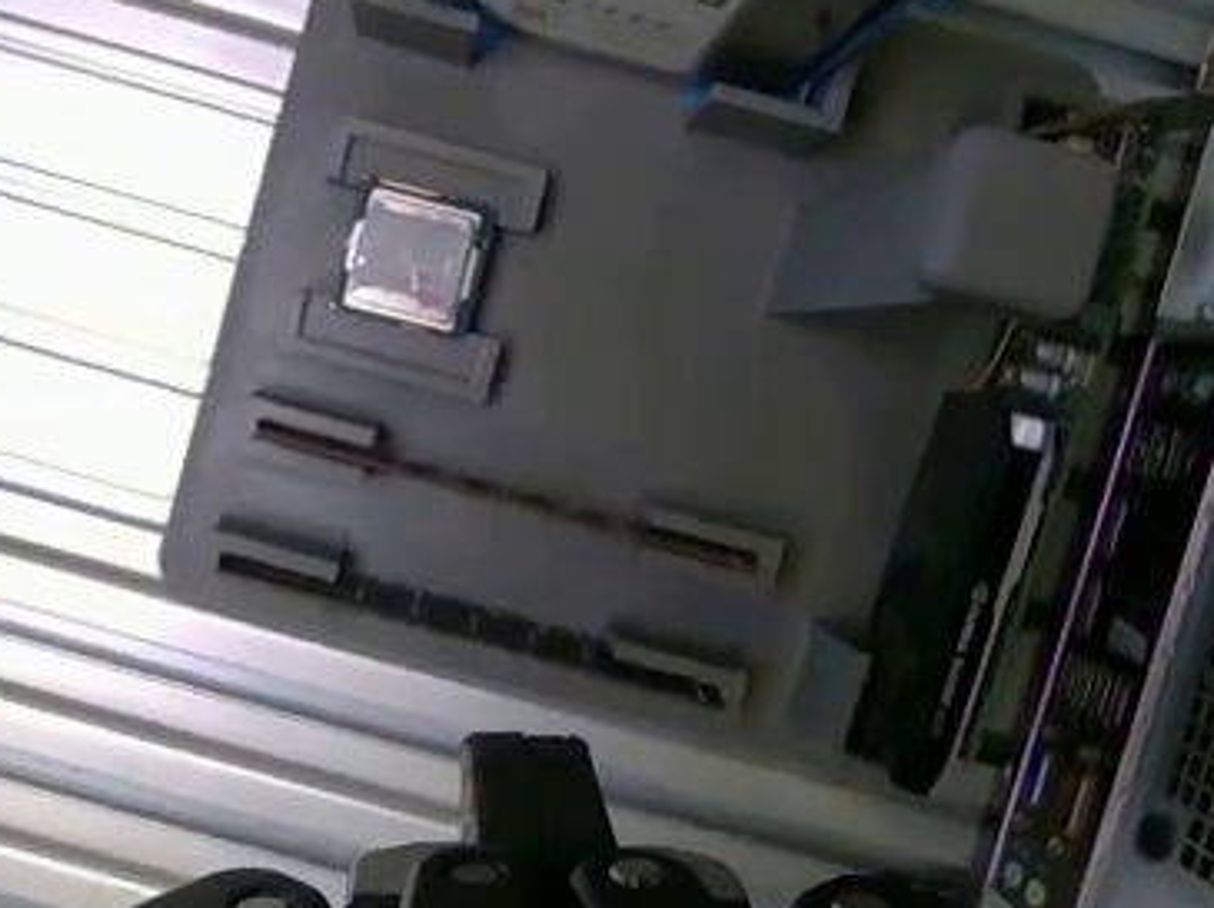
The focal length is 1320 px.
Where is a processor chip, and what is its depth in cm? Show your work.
Position in the image: (414, 254)
Edges: (347, 243), (477, 273)
Span in pixels = √((477 − 347)² + (273 − 243)²) = 133 px
Real span ≈ 3.5 cm
Distance from the camera = focal length × real span / span in pixels = 1320 × 3.5 / 133 = 34.7 cm
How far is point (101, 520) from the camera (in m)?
0.366
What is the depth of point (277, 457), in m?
0.351
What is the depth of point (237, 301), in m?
0.358
